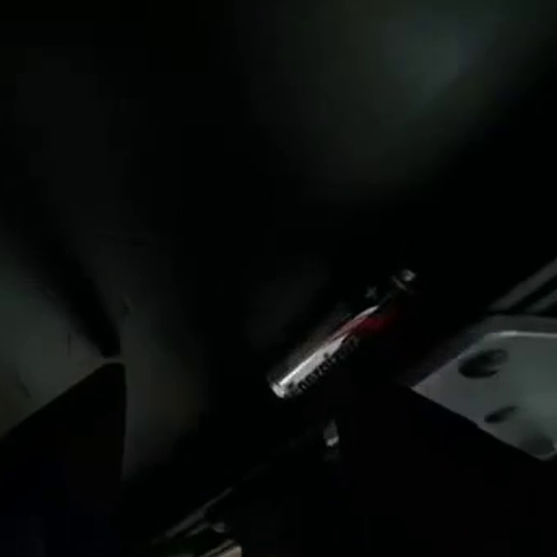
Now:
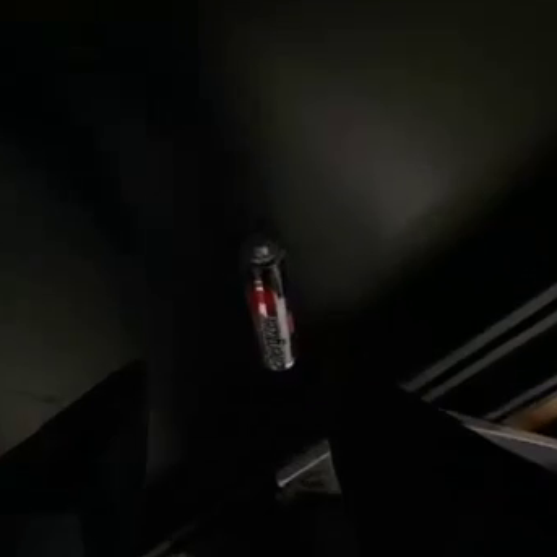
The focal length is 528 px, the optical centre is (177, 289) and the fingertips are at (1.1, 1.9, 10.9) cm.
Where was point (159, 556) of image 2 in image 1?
[194, 528]
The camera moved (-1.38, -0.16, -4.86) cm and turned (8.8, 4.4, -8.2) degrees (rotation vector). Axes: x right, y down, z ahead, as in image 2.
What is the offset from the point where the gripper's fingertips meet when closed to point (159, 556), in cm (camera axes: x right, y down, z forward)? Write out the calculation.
Match in image 1: (194, 528)
Lens distortion: small
With the camera's turn undone = (194, 528) rotated by (-8.8, -4.4, 8.2) degrees = (110, 632)
Shift in y = 632 - 556 = 76 px
Pixels from centre = 632 - 289 = 343 px
Depth = (focal length * move down - pixels from centre * move ahead) / shift = (528 * (-0.16) - 343 * (-4.86)) / 76 = (-84.48 - (-1666.98)) / 76 = 1582.5 / 76 = 20.8 cm
Right of the camera = (x - centre x) * depth / focal length = (159 - 177) * 20.8 / 528 = -0.7 cm
Down from the camera = (y - centre y) * depth / focal length = (556 - 289) * 20.8 / 528 = 10.5 cm
Offset = (right, down, depth) - fingertips = (-0.7, 10.5, 20.8) - (1.1, 1.9, 10.9) = (-1.8, 8.6, 9.9) cm
Between the fingers? no
